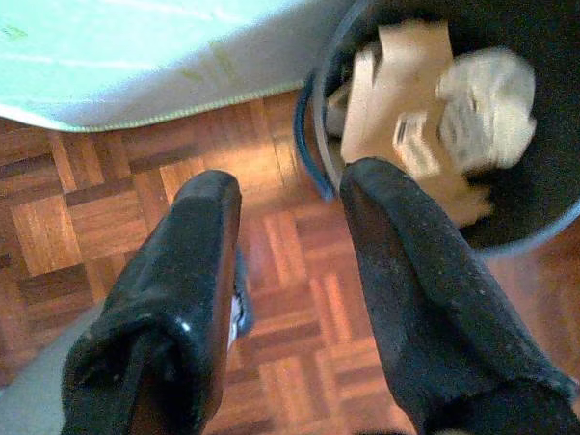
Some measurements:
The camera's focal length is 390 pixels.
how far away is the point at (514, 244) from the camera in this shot 39.7 cm
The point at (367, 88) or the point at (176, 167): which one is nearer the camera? the point at (367, 88)
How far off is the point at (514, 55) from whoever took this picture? 47.4 cm
